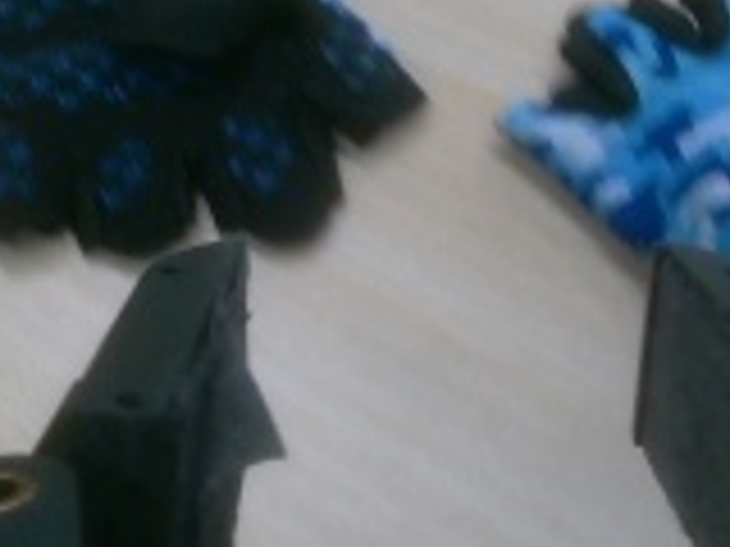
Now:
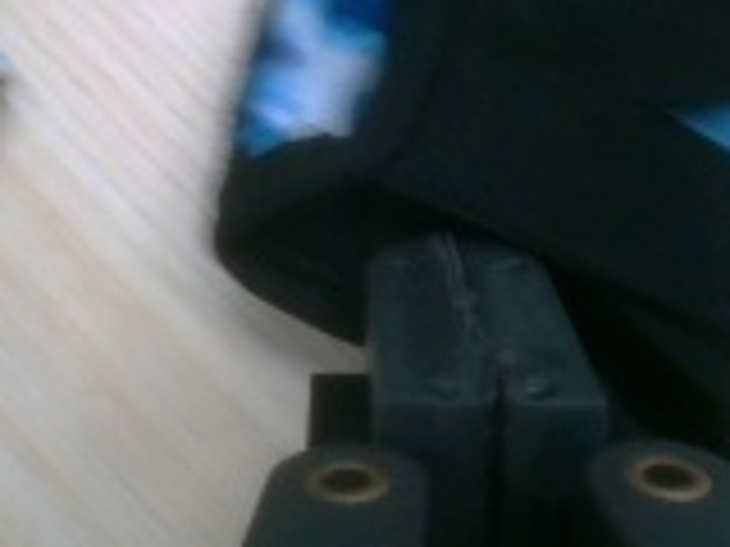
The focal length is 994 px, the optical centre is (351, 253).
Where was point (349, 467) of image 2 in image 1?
on the gripper
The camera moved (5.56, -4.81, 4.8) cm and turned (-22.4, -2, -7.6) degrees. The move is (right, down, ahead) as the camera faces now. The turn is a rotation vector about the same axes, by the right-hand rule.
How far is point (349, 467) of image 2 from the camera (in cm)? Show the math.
Same point in image 1: it moves with the camera, so can't triangulate
Estimated depth ~ 6.9 cm
